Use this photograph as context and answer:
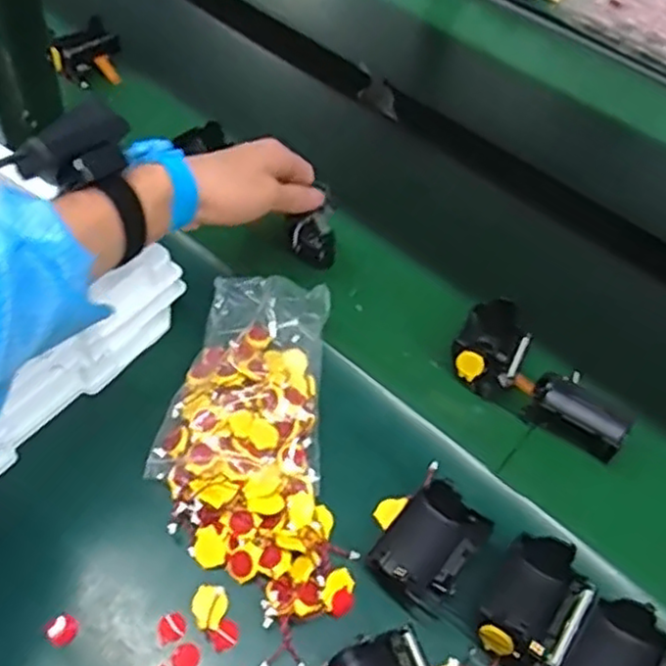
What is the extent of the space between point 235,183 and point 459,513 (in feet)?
0.873

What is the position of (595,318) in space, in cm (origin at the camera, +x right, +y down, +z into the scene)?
(33.4, -1.8, 86.7)

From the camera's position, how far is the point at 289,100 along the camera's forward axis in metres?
1.040

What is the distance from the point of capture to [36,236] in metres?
0.371

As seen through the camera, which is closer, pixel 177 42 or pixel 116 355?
pixel 116 355

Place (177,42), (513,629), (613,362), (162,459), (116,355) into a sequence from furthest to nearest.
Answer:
(177,42) → (613,362) → (116,355) → (162,459) → (513,629)

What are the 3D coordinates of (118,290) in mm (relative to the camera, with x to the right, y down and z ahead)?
(-148, -29, 470)

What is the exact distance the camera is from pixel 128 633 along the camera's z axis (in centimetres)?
39.7

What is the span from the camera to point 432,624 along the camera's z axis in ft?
1.363

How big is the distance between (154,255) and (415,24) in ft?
2.492

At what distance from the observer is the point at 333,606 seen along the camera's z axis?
40.8 centimetres

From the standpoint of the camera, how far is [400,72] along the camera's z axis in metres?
1.112

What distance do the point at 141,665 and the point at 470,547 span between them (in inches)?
8.03

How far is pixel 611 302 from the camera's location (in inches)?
33.66

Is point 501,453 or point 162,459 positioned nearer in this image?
point 162,459

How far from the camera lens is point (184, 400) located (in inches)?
18.48

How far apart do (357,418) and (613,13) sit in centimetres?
74.8

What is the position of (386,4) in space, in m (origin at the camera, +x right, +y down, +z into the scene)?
(0.082, -0.505, 1.048)

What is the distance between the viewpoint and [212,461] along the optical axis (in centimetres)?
44.2

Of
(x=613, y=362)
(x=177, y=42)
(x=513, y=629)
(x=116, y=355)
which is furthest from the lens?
(x=177, y=42)

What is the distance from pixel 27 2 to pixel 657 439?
2.539 feet

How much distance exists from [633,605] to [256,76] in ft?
2.859

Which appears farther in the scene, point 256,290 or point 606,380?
point 606,380
